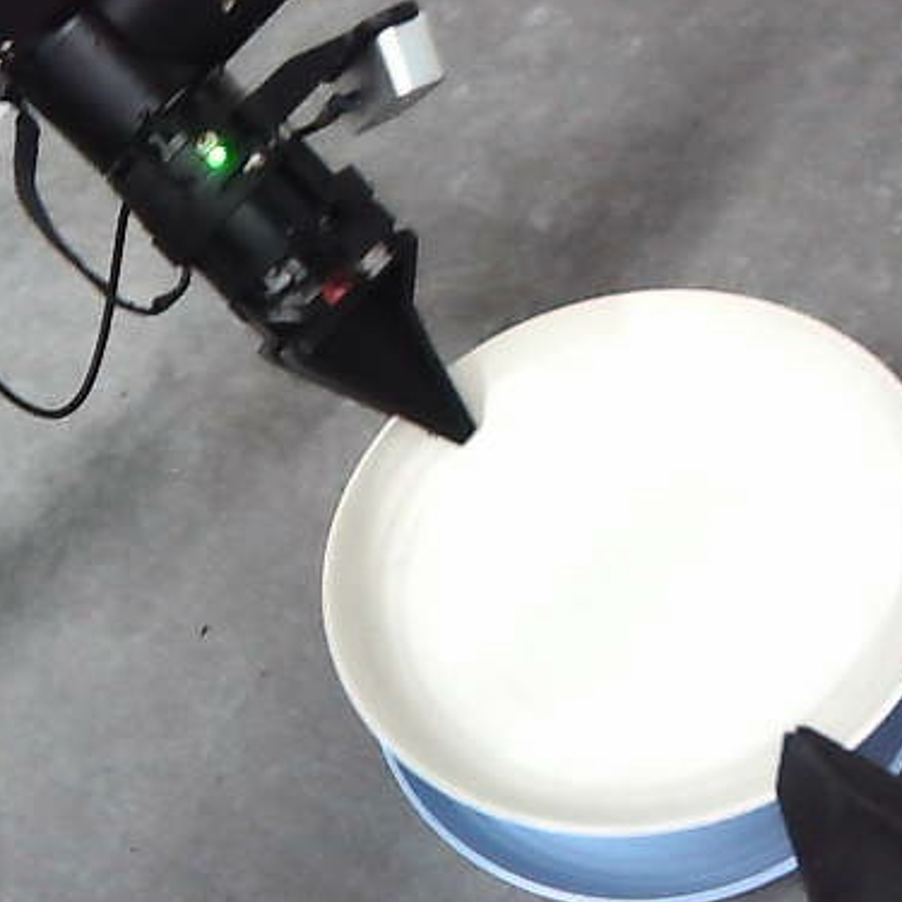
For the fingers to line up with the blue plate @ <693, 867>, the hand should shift 3.9 inches right.
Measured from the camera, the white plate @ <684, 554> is 14.8 inches away.
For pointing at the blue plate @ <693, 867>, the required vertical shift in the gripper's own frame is down.
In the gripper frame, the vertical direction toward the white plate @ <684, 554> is down.
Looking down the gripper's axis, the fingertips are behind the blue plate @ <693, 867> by 6.9 inches.
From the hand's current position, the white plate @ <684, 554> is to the right.
